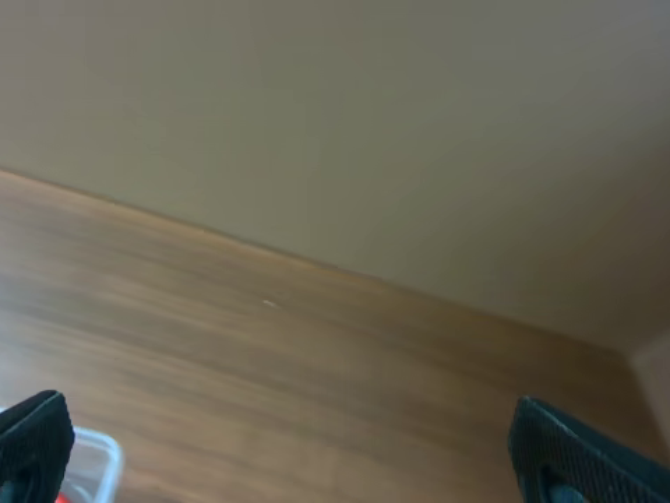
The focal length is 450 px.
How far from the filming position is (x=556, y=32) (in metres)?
0.469

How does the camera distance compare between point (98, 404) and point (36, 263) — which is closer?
point (98, 404)

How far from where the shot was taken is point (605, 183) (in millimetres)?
588

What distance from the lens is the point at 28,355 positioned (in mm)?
486

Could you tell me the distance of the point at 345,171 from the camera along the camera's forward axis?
23.93 inches

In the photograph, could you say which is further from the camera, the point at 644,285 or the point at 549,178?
the point at 644,285

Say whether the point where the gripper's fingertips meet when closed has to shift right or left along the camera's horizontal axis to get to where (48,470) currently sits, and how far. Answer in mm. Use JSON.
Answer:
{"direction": "left", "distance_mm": 45}

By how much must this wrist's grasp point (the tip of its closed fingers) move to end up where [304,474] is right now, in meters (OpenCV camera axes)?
(-0.024, 0.213, 0.408)

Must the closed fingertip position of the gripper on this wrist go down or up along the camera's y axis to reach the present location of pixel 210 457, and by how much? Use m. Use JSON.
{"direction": "down", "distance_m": 0.190}

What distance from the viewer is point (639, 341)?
2.588 feet

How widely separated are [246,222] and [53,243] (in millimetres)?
277

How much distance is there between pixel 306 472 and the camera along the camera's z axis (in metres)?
0.504

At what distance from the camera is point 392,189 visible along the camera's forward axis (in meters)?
0.621

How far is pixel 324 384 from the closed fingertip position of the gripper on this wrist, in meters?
0.514

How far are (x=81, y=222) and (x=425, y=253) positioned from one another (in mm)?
519

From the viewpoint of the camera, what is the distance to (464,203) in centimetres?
62.8

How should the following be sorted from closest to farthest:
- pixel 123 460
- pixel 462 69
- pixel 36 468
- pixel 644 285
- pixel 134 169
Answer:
pixel 36 468 → pixel 123 460 → pixel 462 69 → pixel 134 169 → pixel 644 285

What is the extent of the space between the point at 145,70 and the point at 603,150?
0.552m

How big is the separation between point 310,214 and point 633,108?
1.311 ft

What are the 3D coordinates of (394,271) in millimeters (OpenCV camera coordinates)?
(92, 32, 735)

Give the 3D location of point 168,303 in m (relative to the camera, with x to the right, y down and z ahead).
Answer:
(-0.227, 0.071, 0.596)

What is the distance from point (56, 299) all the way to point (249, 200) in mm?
291

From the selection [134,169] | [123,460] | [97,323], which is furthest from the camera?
[134,169]

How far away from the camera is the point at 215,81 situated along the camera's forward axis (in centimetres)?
53.4

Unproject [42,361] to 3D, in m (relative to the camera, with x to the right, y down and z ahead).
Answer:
(-0.336, 0.126, 0.486)

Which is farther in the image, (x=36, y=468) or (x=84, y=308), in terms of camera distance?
(x=84, y=308)

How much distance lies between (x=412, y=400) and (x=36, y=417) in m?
0.586
